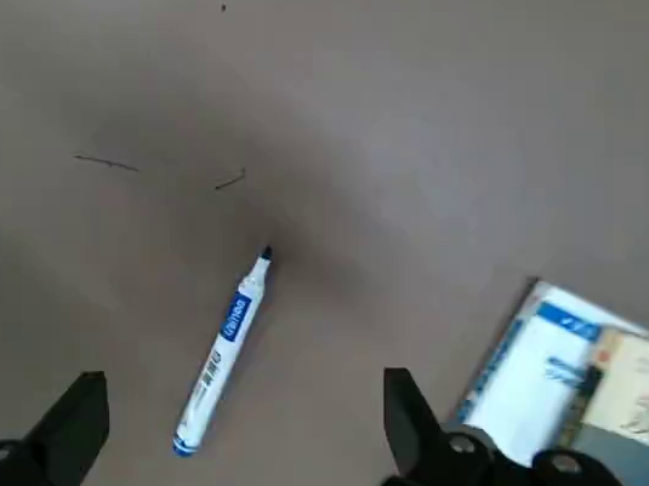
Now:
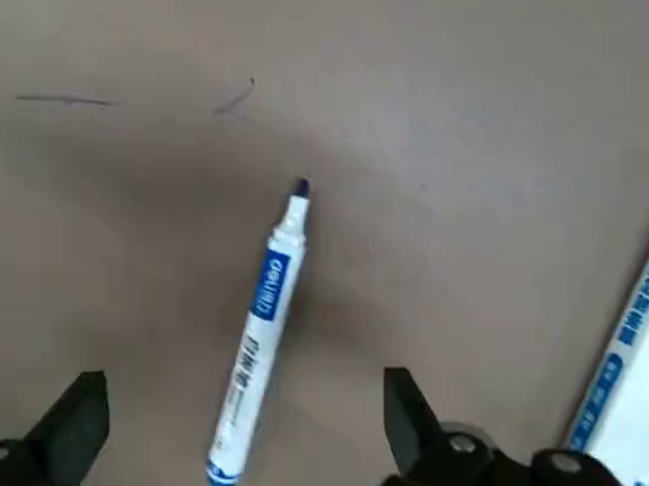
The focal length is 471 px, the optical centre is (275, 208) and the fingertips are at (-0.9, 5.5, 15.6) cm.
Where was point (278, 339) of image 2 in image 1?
[236, 355]
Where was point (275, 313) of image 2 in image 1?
[236, 336]
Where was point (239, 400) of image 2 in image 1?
[203, 394]
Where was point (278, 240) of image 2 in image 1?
[244, 286]
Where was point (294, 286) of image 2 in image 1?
[252, 319]
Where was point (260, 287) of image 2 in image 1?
[227, 317]
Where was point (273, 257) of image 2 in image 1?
[239, 298]
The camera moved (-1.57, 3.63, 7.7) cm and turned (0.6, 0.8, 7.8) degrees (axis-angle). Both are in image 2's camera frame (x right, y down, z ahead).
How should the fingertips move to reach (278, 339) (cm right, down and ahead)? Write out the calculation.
Match in image 1: (236, 355)
Lens distortion: small
Corrected for the turn = (236, 355) rotated by (-0.6, -0.8, -7.8) degrees = (250, 365)
Parallax in x = 250 - 278 = -28 px
Pixels from centre = 250 - 275 = -25 px
Depth = (focal length * move right - pixels from centre * move ahead) / parallax = (471 * (-1.57) - (-25) * 7.7) / (-28) = (-739.47 - (-192.5)) / (-28) = -546.97 / (-28) = 19.5 cm
Right of the camera = (x - centre x) * depth / focal length = (278 - 275) * 19.5 / 471 = 0.1 cm
Down from the camera = (y - centre y) * depth / focal length = (339 - 208) * 19.5 / 471 = 5.4 cm
Offset = (right, down, depth) - fingertips = (0.1, 5.4, 19.5) - (-0.9, 5.5, 15.6) = (1.0, -0.1, 3.9) cm
Between the fingers? no
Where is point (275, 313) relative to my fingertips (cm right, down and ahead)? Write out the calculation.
Match in image 1: (236, 336)
Lens distortion: small
Corrected for the turn = (236, 336) rotated by (-0.6, -0.8, -7.8) degrees = (247, 346)
Parallax in y = 346 - 313 = 33 px
Pixels from centre = 346 - 208 = 138 px
Depth = (focal length * move down - pixels from centre * move ahead) / parallax = (471 * 3.63 - 138 * 7.7) / 33 = (1709.73 - 1062.6) / 33 = 647.13 / 33 = 19.6 cm
Right of the camera = (x - centre x) * depth / focal length = (275 - 275) * 19.6 / 471 = 0.0 cm
Down from the camera = (y - centre y) * depth / focal length = (313 - 208) * 19.6 / 471 = 4.4 cm
Offset = (right, down, depth) - fingertips = (0.0, 4.4, 19.6) - (-0.9, 5.5, 15.6) = (0.9, -1.1, 4.0) cm
Between the fingers? no
